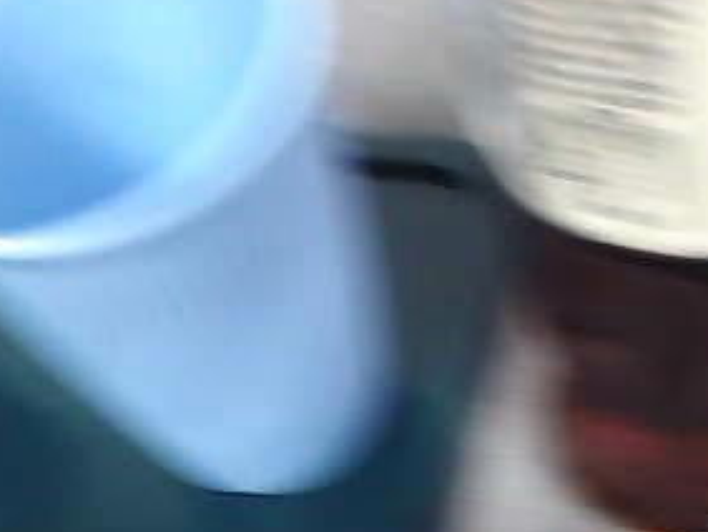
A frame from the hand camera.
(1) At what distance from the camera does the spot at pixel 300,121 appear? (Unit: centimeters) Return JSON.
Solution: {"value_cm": 18.9}
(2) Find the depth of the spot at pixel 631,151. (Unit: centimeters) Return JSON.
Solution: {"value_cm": 14.6}
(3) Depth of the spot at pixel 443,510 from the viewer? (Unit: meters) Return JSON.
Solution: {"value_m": 0.246}
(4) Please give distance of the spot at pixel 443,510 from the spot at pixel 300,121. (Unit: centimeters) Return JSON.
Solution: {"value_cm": 10.0}
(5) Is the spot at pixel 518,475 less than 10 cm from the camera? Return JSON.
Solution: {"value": false}
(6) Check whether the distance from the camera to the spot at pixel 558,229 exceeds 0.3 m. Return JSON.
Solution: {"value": false}
